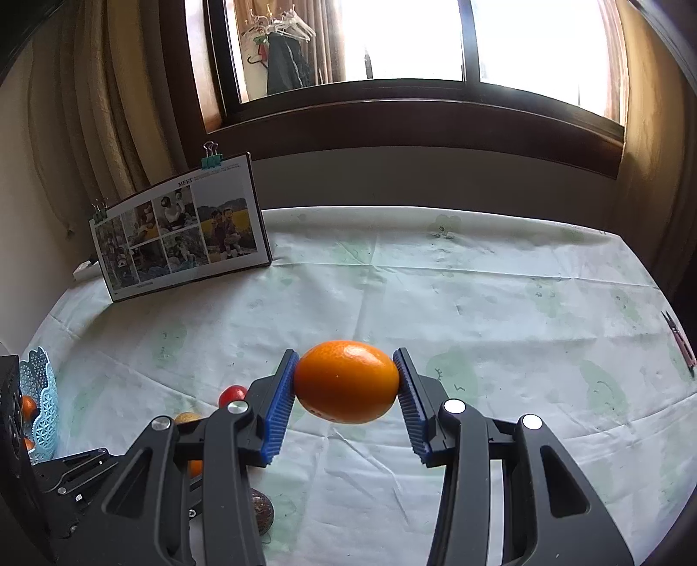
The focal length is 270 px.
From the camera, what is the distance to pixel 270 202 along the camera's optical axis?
2.268 ft

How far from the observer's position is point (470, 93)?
0.50 metres

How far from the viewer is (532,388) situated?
16.1cm

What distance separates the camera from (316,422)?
0.563 ft

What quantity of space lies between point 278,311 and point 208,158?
208 millimetres

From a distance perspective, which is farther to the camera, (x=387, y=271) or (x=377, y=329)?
(x=387, y=271)

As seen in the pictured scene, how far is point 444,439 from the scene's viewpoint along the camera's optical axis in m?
0.07

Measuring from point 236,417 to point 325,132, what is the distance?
647mm

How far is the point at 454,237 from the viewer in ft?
1.06

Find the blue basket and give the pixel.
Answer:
(42,388)

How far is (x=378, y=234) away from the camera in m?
0.35

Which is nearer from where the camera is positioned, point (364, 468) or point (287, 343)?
point (364, 468)

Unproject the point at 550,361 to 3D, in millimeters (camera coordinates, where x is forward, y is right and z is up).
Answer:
(174, 175, -63)

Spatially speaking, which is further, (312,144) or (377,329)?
(312,144)

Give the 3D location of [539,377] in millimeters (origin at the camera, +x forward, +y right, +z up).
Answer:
(166, 156, -73)

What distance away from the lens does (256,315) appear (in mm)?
261

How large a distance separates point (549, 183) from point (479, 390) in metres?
0.61

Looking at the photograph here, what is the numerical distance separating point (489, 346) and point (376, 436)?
0.389ft
